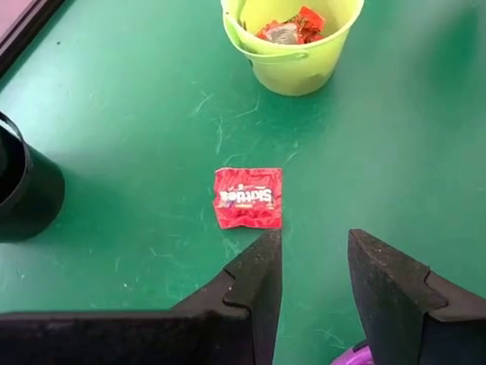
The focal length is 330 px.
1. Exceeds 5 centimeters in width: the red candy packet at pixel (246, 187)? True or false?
True
